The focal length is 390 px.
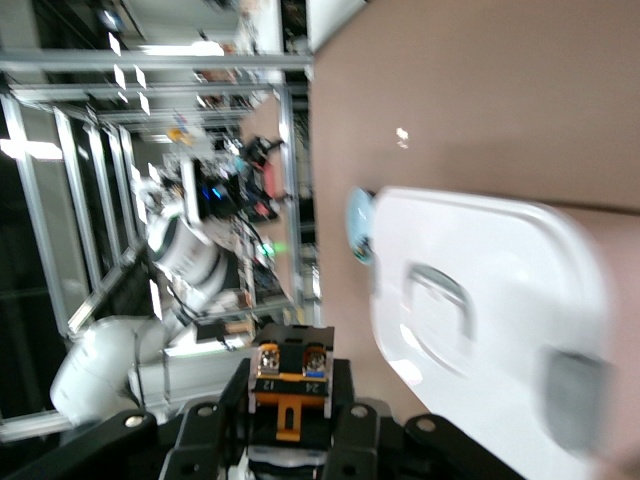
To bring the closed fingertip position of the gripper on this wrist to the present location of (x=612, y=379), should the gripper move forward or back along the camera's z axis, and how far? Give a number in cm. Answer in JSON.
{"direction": "forward", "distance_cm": 6.2}

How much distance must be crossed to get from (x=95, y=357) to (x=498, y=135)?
74.4 cm

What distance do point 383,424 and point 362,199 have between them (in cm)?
82.2

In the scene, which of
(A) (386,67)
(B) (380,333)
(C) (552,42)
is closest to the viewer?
(C) (552,42)

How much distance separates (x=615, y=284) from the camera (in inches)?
8.80

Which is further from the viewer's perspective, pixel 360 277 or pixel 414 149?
pixel 360 277

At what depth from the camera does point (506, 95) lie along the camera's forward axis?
47.0 cm

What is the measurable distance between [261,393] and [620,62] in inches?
16.08

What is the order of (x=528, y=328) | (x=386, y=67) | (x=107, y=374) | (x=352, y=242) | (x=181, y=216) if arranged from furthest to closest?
(x=352, y=242), (x=386, y=67), (x=107, y=374), (x=181, y=216), (x=528, y=328)

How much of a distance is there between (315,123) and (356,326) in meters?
0.696

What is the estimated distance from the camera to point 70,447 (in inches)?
3.95

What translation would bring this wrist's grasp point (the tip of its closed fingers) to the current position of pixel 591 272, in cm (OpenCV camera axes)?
(16.6, -4.2, 5.8)

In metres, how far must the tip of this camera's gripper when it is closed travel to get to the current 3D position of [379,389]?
0.894

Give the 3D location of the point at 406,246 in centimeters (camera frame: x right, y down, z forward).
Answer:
(9.3, 0.5, 42.8)

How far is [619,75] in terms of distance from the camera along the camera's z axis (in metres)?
0.340

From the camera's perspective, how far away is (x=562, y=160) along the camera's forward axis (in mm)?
402

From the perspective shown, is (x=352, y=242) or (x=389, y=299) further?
(x=352, y=242)

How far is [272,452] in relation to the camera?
0.124 meters

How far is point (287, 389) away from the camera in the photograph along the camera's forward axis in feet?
0.420

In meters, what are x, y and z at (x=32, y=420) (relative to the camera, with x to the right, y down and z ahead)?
(-0.993, 0.613, 1.314)

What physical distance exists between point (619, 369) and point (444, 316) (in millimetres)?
150

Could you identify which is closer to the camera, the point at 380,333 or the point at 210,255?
the point at 380,333

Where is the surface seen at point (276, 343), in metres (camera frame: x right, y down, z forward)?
(-0.017, 0.037, 0.141)

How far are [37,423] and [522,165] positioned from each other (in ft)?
5.371

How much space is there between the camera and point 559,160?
40.6cm

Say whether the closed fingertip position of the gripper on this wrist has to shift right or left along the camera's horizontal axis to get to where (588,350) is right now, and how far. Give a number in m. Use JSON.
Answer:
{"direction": "right", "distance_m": 0.169}

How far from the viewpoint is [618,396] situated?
0.760ft
